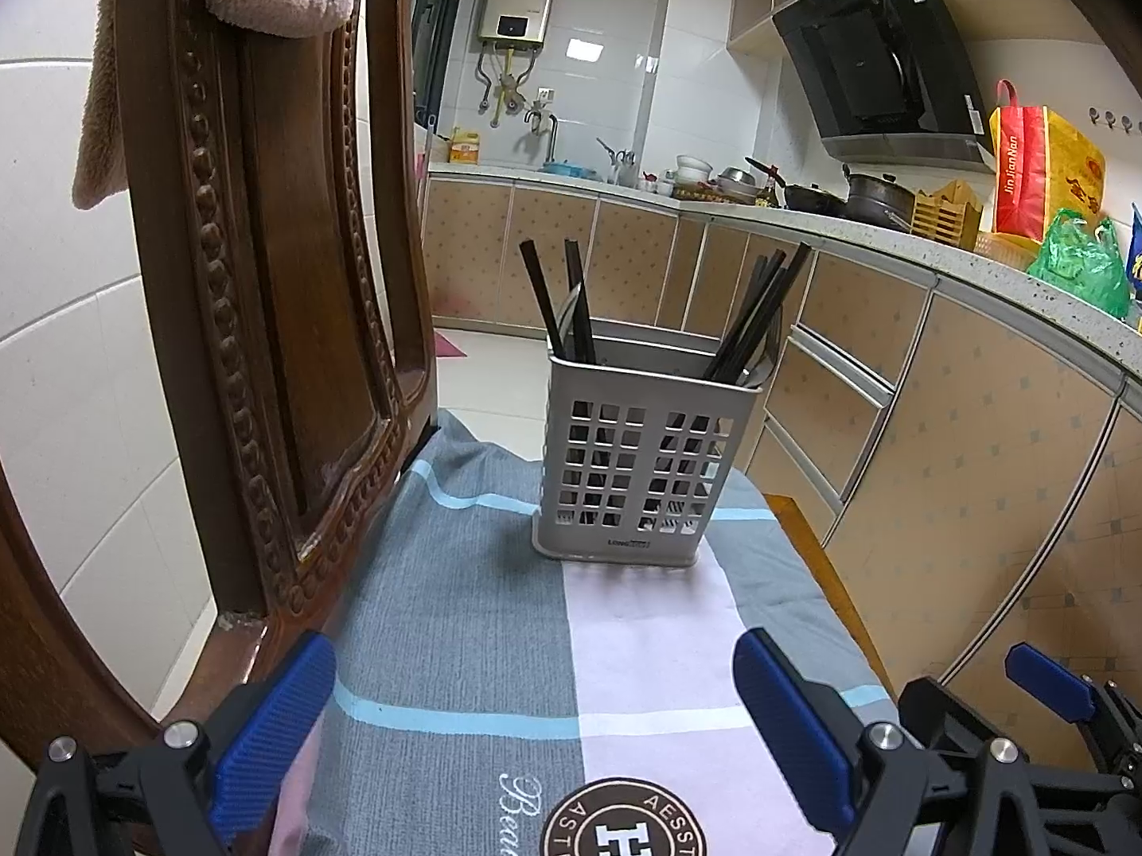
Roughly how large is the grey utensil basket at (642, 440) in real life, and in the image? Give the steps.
Physical span ≈ 18.2 cm
Edge pixels: (636, 563), (658, 328)
Span in pixels = sqrt((658 - 636)^2 + (563 - 328)^2) = 236 px
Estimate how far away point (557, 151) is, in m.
2.116
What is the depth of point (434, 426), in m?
0.437
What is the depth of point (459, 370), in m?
1.810
